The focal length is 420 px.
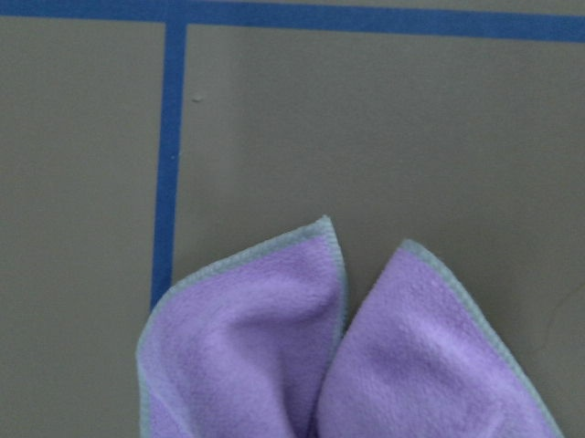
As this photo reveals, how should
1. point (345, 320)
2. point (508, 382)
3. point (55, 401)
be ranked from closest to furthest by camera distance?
point (508, 382)
point (345, 320)
point (55, 401)

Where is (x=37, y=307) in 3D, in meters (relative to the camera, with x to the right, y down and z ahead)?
(-0.129, 0.046, 0.213)

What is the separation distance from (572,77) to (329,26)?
0.099 meters

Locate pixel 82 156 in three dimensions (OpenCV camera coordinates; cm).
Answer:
(-10.0, -2.9, 20.0)

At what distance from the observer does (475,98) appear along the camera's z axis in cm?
17.2

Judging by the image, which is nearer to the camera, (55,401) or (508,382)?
(508,382)

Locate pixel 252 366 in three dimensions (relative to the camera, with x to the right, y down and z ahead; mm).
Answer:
(-16, 58, 163)

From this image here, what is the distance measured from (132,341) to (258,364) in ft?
0.256

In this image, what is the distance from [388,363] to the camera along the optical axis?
15.8 centimetres

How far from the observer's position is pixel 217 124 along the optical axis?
0.623ft

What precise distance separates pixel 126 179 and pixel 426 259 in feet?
0.463

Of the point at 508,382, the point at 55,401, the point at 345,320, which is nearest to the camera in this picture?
the point at 508,382

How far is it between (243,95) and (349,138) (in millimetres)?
50

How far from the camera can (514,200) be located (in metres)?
0.175

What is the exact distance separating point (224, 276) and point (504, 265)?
0.119 m

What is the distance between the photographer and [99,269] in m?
0.206

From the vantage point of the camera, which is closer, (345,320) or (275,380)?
(275,380)

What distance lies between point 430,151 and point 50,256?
0.612 ft

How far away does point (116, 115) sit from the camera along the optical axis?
0.196m

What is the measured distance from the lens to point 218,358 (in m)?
0.159

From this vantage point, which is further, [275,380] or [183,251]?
[183,251]

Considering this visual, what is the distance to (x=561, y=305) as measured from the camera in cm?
17.7

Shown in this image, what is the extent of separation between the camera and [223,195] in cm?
19.3
